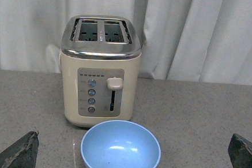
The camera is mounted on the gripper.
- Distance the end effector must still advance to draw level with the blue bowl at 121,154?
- about 253 millimeters
